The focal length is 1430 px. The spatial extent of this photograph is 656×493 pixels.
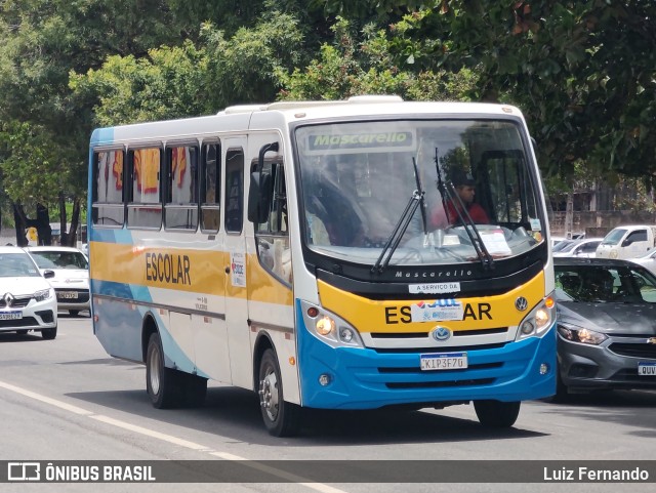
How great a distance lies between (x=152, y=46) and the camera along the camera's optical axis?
138 ft

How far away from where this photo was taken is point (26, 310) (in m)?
25.1

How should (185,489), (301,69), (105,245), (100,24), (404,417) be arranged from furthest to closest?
1. (100,24)
2. (301,69)
3. (105,245)
4. (404,417)
5. (185,489)

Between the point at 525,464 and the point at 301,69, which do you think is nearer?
the point at 525,464

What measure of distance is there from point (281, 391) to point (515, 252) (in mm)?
2182

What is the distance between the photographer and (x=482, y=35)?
1670 centimetres

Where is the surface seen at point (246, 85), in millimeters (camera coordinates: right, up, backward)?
(-1714, 3385, -30141)

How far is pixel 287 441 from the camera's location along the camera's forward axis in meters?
11.5

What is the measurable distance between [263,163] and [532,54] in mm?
5882

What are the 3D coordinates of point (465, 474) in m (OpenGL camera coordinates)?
(0.92, -1.52, -9.55)

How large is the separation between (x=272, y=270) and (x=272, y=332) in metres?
0.51

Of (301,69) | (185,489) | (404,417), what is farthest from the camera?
(301,69)

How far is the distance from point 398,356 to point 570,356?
3.97m

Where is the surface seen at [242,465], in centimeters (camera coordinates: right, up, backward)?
(-61, -155, -1015)

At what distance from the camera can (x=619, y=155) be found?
1727cm

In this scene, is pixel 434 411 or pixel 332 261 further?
pixel 434 411

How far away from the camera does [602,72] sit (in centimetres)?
1803

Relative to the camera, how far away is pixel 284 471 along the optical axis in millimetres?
9781

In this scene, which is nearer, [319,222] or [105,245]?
[319,222]

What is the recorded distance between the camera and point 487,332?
11.3 meters

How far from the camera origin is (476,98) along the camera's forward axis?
18.8 metres

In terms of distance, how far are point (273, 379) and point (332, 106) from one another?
2.30 metres

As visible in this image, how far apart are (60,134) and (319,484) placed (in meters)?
38.0
